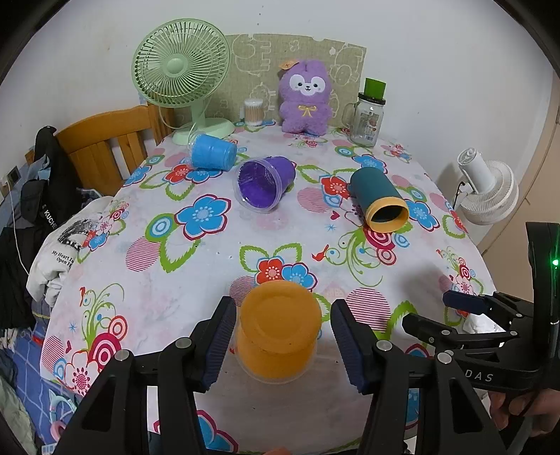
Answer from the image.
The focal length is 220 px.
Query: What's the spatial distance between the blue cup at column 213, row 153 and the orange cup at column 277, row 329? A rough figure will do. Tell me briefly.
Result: Roughly 33 centimeters in a straight line.
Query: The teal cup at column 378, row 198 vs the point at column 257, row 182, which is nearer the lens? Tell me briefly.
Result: The teal cup at column 378, row 198, I think.
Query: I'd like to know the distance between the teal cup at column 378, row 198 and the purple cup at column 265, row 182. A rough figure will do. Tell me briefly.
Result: Close to 17 centimeters.
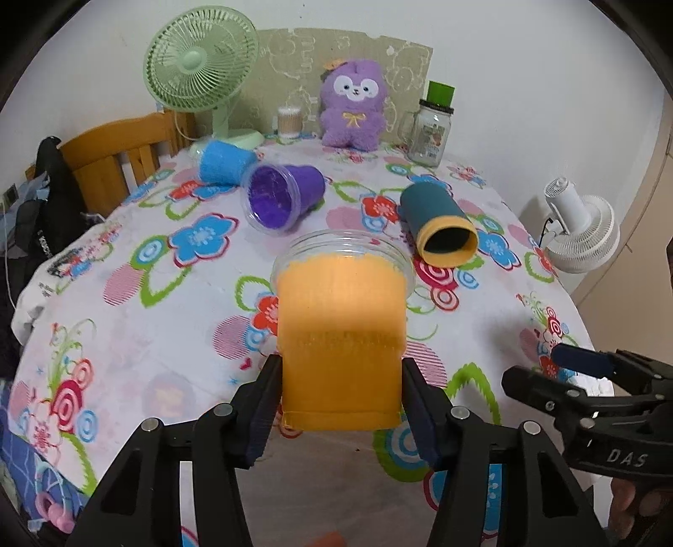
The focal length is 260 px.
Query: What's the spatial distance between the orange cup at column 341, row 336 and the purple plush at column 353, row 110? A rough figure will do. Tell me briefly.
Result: Roughly 50 centimeters in a straight line.
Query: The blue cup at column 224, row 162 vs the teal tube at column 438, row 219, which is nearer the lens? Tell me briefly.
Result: The teal tube, I think.
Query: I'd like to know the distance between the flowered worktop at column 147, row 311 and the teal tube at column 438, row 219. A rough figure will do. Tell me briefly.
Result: Close to 29 centimeters.
